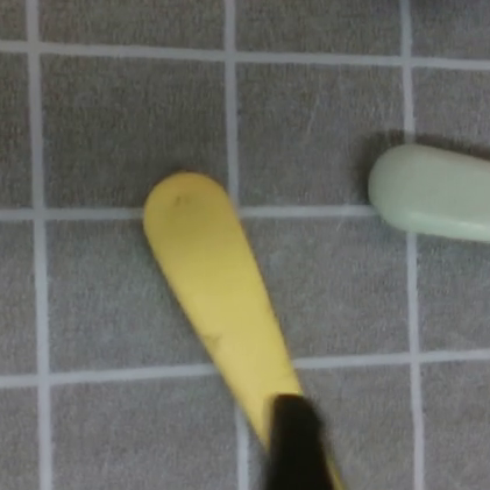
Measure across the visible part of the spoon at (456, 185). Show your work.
Physical size ≈ 2.4 cm
Endpoints: (450, 237), (461, 154)
Size in pixels = √((461 - 450)² + (237 - 154)²) = 84 px
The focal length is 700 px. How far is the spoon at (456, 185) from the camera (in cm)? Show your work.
Distance = focal length × physical size / size in pixels = 700 × 2.4 / 84 = 20.0 cm
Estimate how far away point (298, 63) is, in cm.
19.8
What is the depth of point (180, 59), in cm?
19.0
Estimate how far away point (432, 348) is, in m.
0.202
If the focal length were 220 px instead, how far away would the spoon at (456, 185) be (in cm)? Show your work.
Distance = focal length × physical size / size in pixels = 220 × 2.4 / 84 = 6.3 cm
